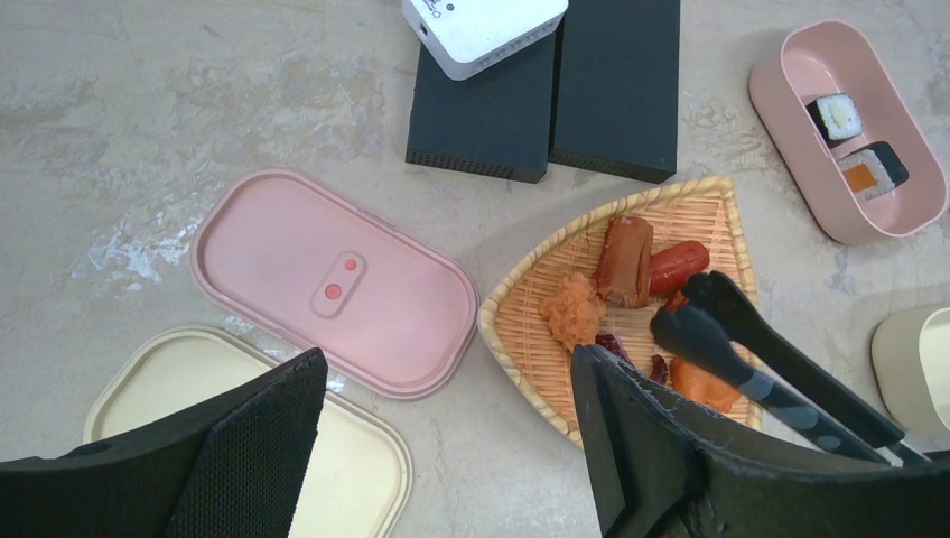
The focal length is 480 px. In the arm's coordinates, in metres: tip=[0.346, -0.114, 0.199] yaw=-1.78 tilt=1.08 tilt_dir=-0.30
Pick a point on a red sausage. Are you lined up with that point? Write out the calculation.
Red sausage: pixel (678, 262)
Where the gripper would land if lowered vertically: (421, 371)
Gap right in the picture ≈ 0.175 m
Gap up in the picture ≈ 0.075 m
Picture right, in the arm's axes = (cos(yaw), sin(yaw)) = (cos(-1.78), sin(-1.78)) = (-0.208, -0.978)
Picture up, in the arm's axes = (-sin(yaw), cos(yaw)) = (0.978, -0.208)
Move = gap right * picture right + gap up * picture up = 0.175 * (-0.208, -0.978) + 0.075 * (0.978, -0.208) = (0.037, -0.187) m
Goal = tip + move = (0.346, -0.114) + (0.037, -0.187) = (0.383, -0.301) m
Length of the move = sqrt(0.037^2 + (-0.187)^2) = 0.191 m
Lined up (within 0.02 m)? 0.191 >= 0.02, so no
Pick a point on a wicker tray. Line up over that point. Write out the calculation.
Wicker tray: pixel (690, 212)
Where the gripper would land if lowered vertically: (421, 371)
Gap right in the picture ≈ 0.193 m
Gap up in the picture ≈ 0.117 m
Picture right, in the arm's axes = (cos(yaw), sin(yaw)) = (cos(-1.78), sin(-1.78)) = (-0.208, -0.978)
Picture up, in the arm's axes = (-sin(yaw), cos(yaw)) = (0.978, -0.208)
Move = gap right * picture right + gap up * picture up = 0.193 * (-0.208, -0.978) + 0.117 * (0.978, -0.208) = (0.074, -0.213) m
Goal = tip + move = (0.346, -0.114) + (0.074, -0.213) = (0.420, -0.327) m
Length of the move = sqrt(0.074^2 + (-0.213)^2) = 0.225 m
Lined up before the move (within 0.02 m)? 0.225 >= 0.02, so no
